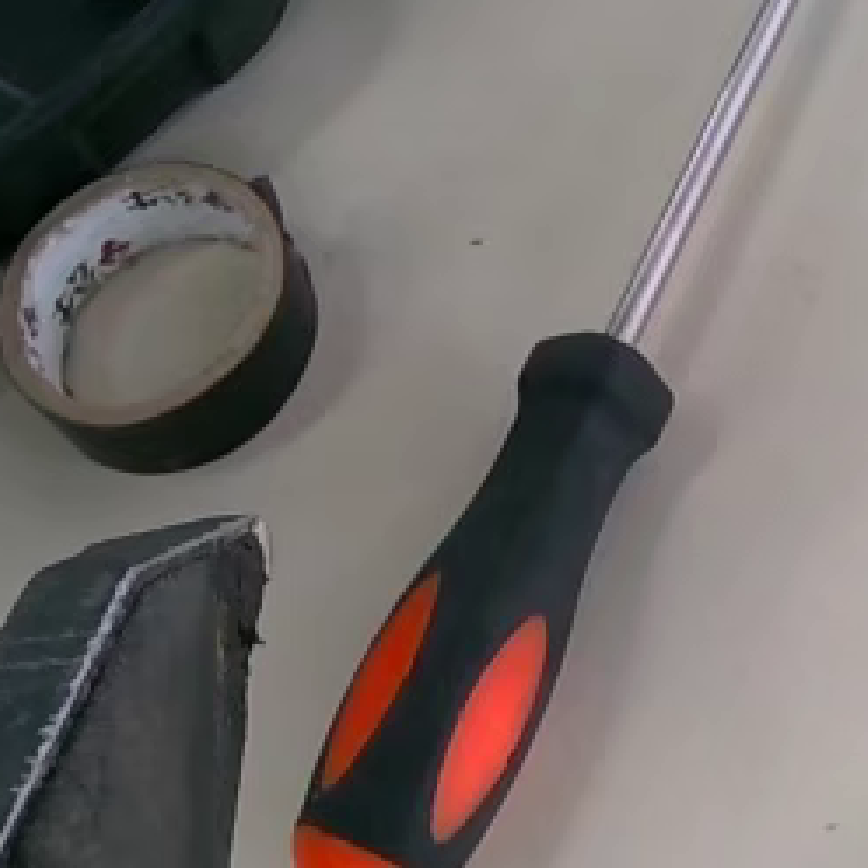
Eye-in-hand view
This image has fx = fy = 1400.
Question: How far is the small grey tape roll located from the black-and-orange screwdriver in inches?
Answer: 3.3 inches.

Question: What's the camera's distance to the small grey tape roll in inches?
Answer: 9.3 inches.

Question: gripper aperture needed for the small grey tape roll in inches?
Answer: 2.0 inches.

